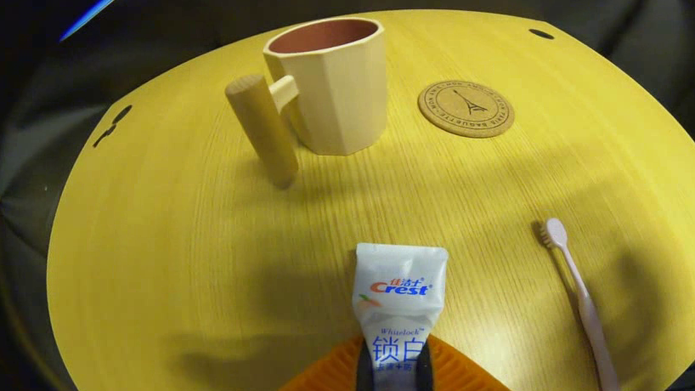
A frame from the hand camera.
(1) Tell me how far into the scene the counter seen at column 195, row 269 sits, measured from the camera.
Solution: 17.9 cm
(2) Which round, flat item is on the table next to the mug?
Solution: A cork-coloured coaster
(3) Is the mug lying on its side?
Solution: No, the mug is standing upright.
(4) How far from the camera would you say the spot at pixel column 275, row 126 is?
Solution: 14.5 cm
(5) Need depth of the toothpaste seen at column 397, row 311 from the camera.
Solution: 12.0 cm
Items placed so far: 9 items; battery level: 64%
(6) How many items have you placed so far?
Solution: 9 items
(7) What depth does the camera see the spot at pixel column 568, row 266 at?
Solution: 12.9 cm
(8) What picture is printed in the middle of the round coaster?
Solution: An Eiffel Tower
